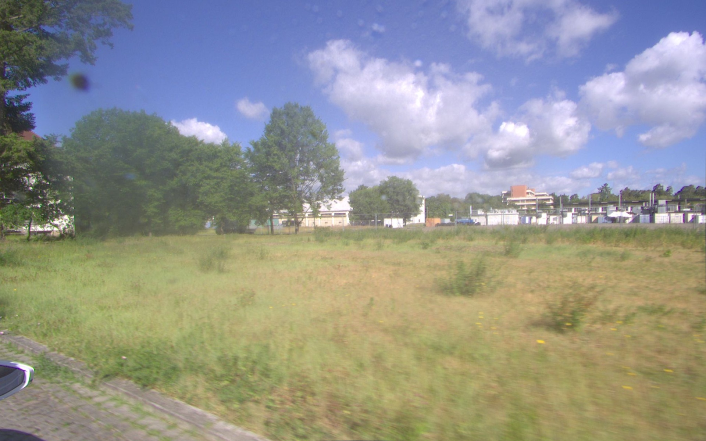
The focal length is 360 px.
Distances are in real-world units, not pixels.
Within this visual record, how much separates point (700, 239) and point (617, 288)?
1478 centimetres

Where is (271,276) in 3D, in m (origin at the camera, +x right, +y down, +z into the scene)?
(-2.29, 1.33, 10.11)

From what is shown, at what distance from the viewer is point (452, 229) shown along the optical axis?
82.9 feet

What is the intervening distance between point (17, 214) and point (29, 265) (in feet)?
50.3

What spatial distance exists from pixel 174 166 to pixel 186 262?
3221cm

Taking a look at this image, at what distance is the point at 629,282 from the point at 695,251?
31.3ft

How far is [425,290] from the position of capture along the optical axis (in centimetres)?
766

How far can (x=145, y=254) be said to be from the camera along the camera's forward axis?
51.7 feet

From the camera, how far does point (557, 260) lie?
12.5 m

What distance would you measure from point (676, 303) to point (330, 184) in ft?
83.4

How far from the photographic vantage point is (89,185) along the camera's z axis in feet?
158

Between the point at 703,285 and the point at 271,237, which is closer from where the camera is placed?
the point at 703,285

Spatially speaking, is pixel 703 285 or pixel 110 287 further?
pixel 110 287

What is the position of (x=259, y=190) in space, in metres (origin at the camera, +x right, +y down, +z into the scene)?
(-8.14, -3.08, 31.44)

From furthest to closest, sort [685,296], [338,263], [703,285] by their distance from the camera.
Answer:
1. [338,263]
2. [703,285]
3. [685,296]

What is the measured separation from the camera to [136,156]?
38885 mm

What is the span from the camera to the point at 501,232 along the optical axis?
77.3 ft

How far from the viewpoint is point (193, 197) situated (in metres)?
40.8

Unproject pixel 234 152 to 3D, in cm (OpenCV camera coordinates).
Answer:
(-1236, -741, 3731)

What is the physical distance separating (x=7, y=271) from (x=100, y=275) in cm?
334

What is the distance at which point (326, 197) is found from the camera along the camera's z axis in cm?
3337

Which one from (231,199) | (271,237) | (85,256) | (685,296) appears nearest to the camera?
(685,296)
